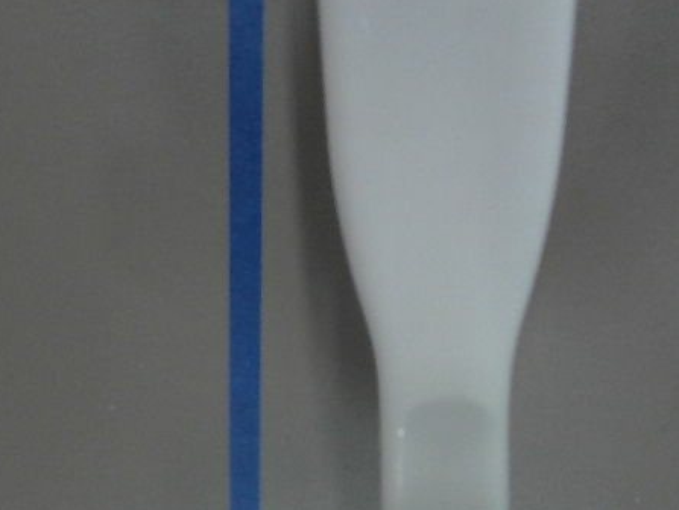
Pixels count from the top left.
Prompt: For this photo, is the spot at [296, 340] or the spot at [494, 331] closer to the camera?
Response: The spot at [494, 331]

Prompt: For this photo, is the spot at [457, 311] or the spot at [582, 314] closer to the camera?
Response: The spot at [457, 311]

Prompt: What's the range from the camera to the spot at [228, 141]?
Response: 20.9 cm

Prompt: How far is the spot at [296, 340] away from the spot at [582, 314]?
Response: 8.9 cm

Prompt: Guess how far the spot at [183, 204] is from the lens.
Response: 21.4 cm

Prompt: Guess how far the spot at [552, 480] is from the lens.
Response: 22.4 cm

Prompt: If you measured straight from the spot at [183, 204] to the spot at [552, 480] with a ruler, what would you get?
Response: 14.6 cm

